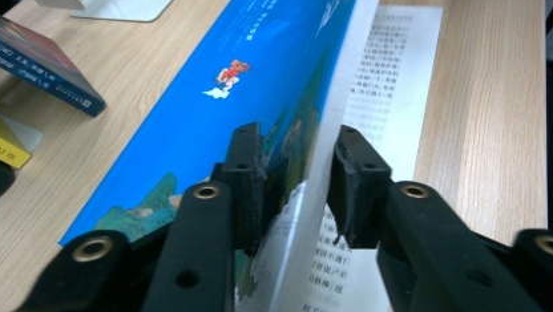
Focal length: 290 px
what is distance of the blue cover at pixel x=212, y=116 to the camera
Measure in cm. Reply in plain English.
The distance from the camera to the blue cover at pixel x=212, y=116 is 17.6 cm.

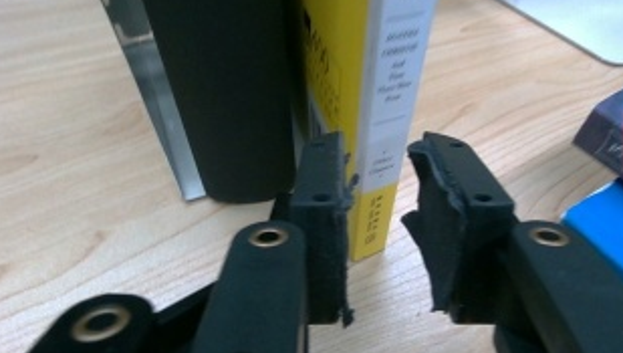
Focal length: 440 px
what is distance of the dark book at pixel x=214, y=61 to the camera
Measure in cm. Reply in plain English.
The distance from the camera to the dark book at pixel x=214, y=61 is 13.2 cm.

